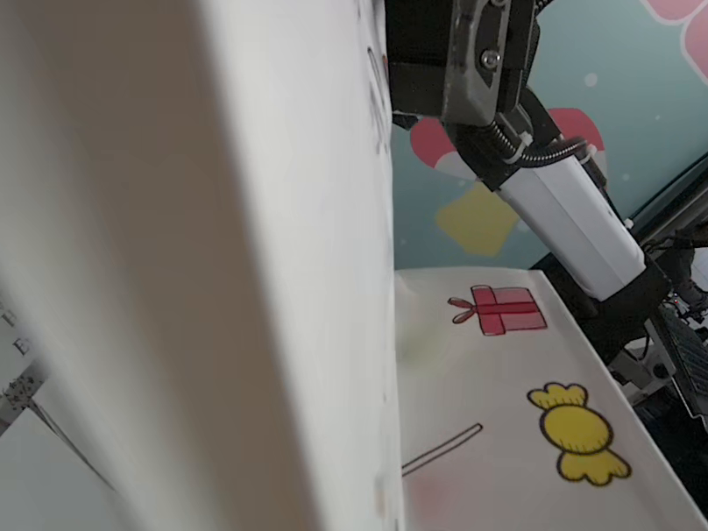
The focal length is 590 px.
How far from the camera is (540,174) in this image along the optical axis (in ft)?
1.23

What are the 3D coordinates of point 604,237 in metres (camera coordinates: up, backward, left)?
(0.020, -0.432, -0.190)

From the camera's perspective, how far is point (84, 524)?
489mm

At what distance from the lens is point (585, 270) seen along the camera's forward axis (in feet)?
1.47

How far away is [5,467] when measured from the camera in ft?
1.50

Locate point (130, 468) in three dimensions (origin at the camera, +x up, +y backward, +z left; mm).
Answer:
(-14, -46, 17)

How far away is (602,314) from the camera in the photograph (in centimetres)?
47.9

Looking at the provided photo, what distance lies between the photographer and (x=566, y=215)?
406 mm

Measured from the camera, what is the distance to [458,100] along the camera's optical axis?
0.756ft

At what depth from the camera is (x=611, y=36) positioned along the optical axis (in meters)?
0.68

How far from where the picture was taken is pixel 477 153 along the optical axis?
0.35 meters

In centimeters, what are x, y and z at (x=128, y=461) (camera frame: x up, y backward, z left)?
(-1.4, -4.6, 1.7)
